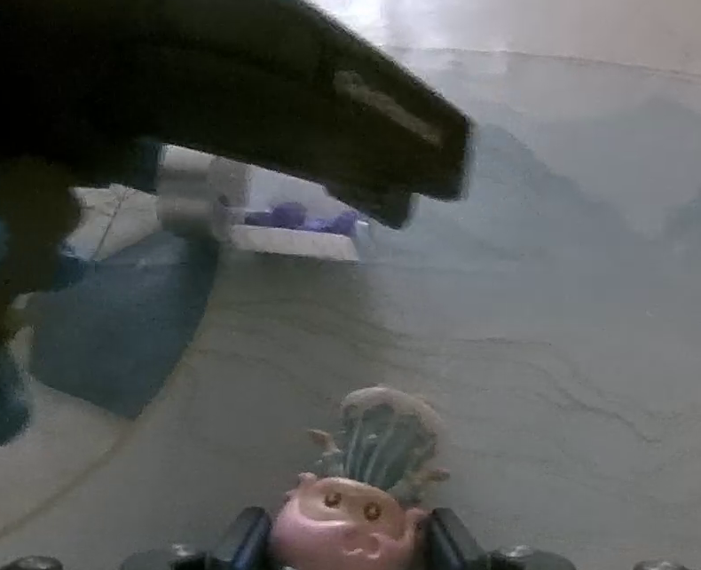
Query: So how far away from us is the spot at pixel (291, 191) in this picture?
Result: 20 cm
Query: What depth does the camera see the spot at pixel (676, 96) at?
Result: 28 cm
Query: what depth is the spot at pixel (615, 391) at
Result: 18 cm
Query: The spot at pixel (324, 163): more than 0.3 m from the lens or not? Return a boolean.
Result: false
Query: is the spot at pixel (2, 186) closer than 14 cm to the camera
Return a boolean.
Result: true
